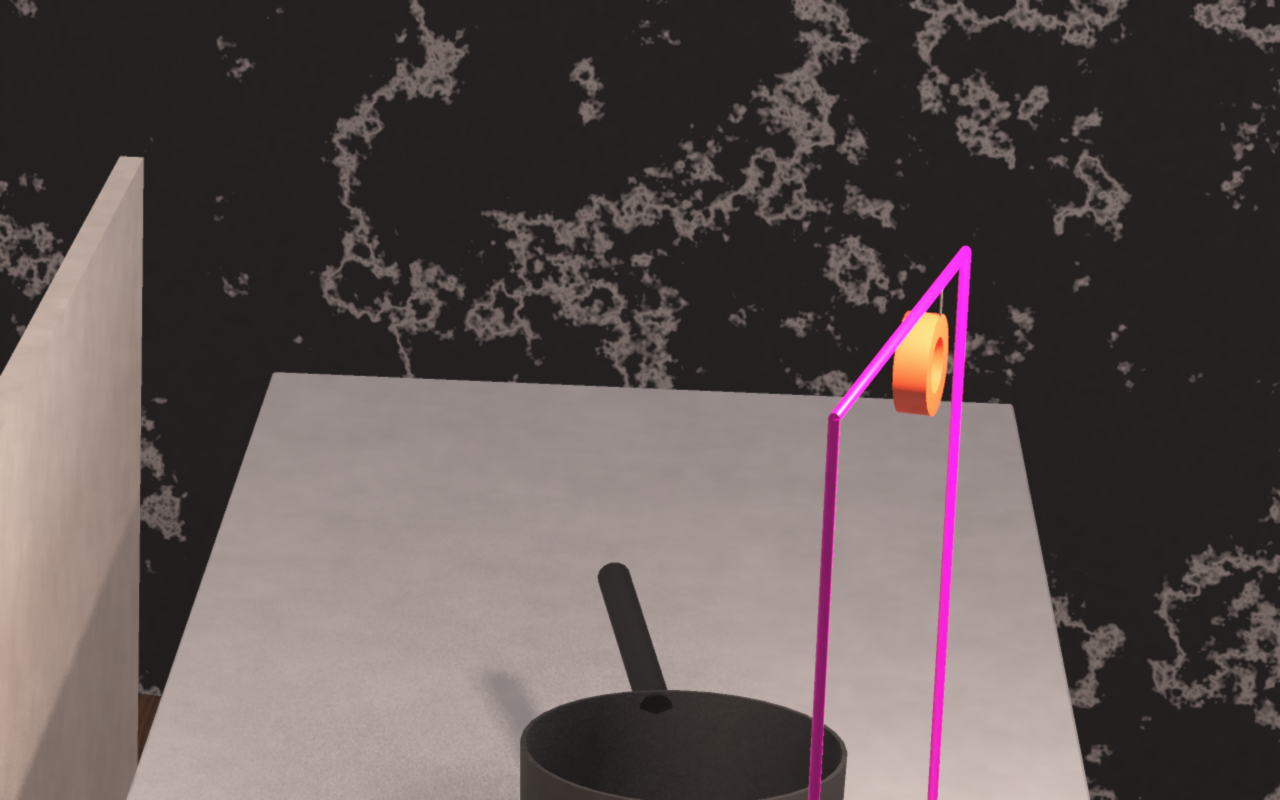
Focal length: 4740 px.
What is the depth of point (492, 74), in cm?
552.9
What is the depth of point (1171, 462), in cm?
545.7
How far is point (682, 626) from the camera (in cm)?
346.2
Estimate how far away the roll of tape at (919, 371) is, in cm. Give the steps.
Real span ~ 5.5 cm
Opposite edges: (915, 413), (925, 313)
Span in pixels = sqrt((925 - 915)**2 + (413 - 313)**2) = 100 px
Depth = focal length * real span / span in pixels = 4740 * 5.5 / 100 = 260.7 cm
